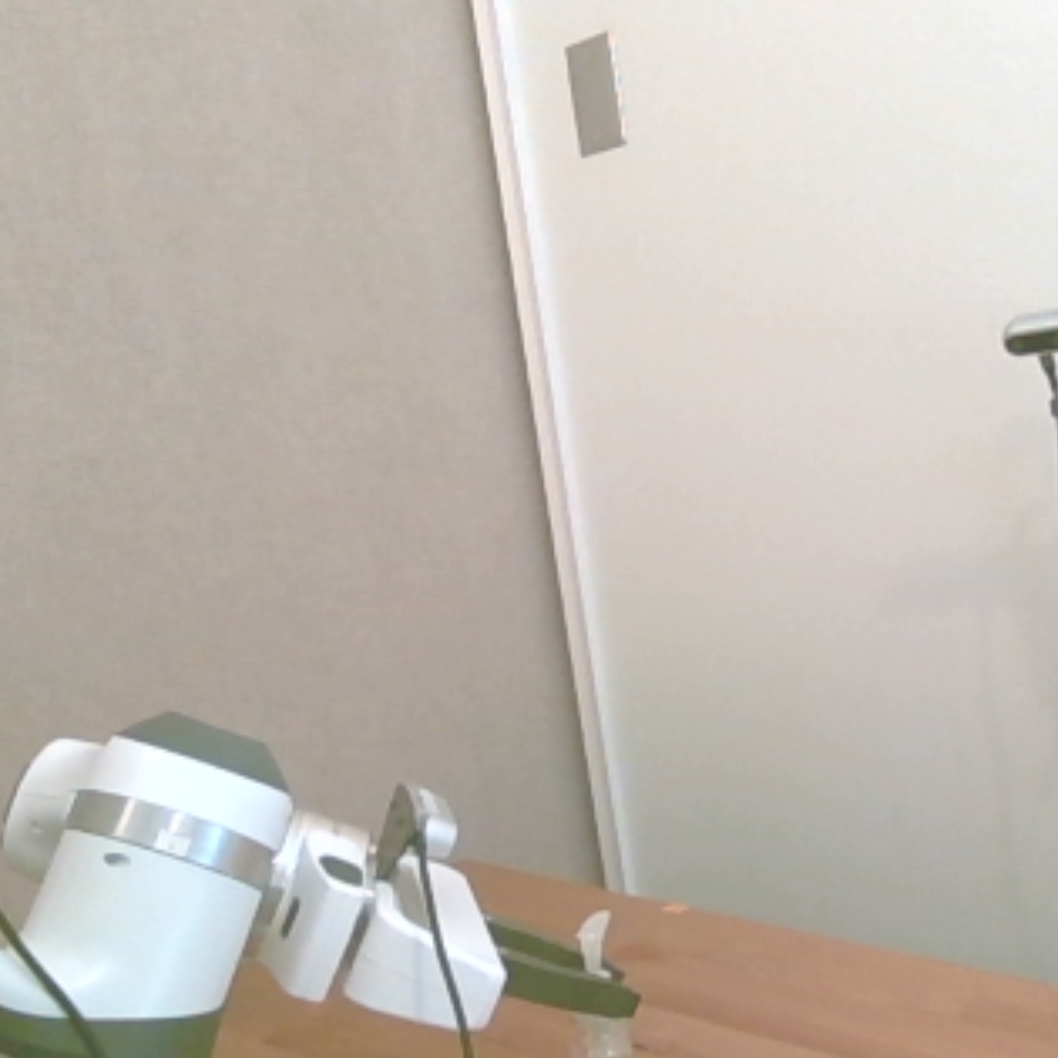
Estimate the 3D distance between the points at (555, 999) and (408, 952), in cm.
12.5
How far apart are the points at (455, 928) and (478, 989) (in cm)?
5.9
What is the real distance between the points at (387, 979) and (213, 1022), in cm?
8.7
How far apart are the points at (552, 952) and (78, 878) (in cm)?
29.3
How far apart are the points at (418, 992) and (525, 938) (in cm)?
13.3
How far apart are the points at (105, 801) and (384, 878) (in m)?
0.174
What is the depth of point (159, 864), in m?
0.595
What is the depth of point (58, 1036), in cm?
56.3
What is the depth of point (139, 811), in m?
0.599
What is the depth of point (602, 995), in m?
0.775
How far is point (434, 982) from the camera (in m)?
0.670
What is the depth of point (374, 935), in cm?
66.9
